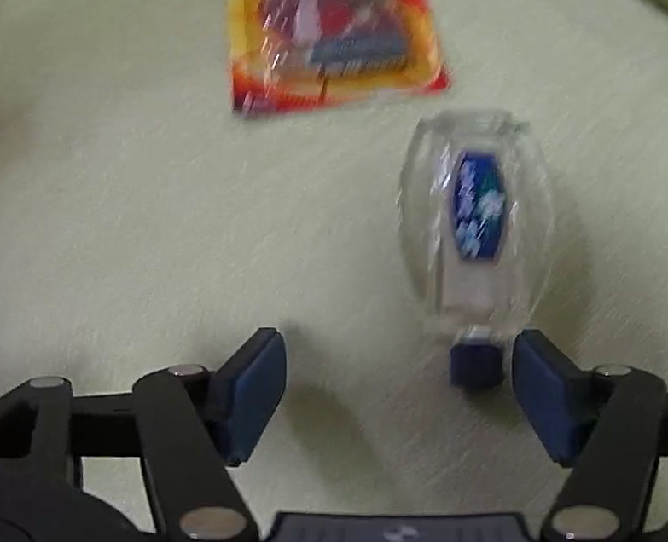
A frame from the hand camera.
<question>i need the depth for the spot at pixel (454,189)
1: 125 mm
2: 176 mm</question>
<answer>2</answer>
<question>i need the depth for the spot at pixel (565,213)
1: 46 mm
2: 189 mm
3: 93 mm</question>
<answer>2</answer>
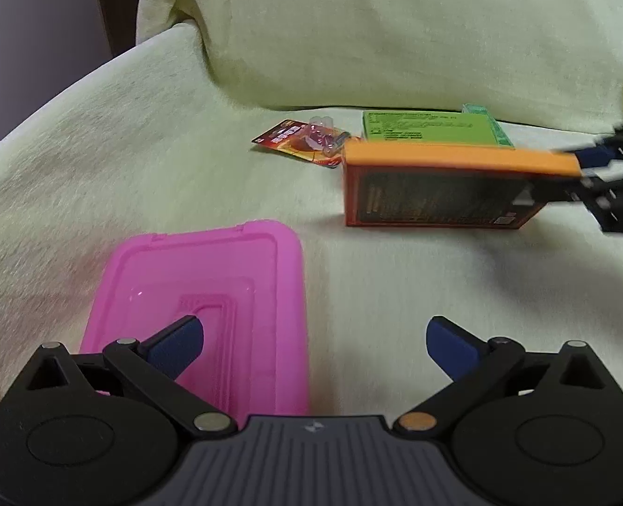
<question>i need the depth for the spot at pixel (196,176)
1: 2665 mm
2: 393 mm
3: 744 mm
4: 1408 mm</question>
<answer>2</answer>
<question>i need the depth for the spot at pixel (91,169)
1: 263 mm
2: 457 mm</question>
<answer>1</answer>
